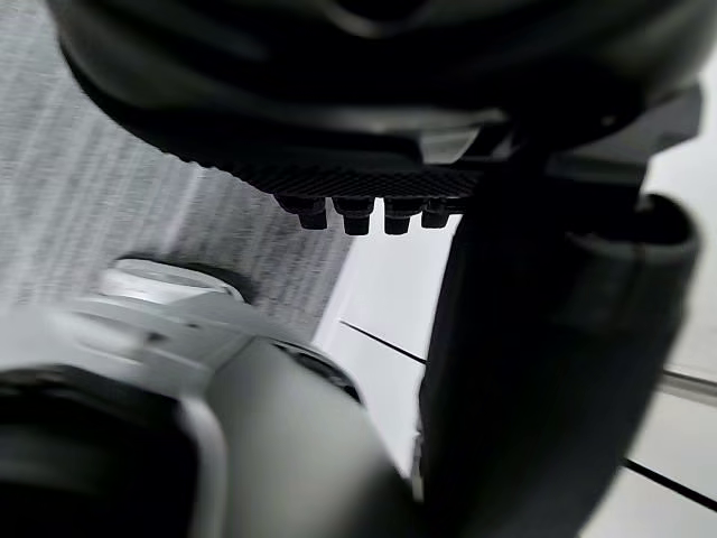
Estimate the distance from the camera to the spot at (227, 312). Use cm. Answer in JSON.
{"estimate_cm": 23.0}
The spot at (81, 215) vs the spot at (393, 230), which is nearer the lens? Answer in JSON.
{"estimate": "spot at (393, 230)"}
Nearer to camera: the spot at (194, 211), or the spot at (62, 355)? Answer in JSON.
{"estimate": "spot at (62, 355)"}
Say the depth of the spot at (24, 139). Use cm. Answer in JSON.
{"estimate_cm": 46.2}
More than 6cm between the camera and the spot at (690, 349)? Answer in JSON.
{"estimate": true}
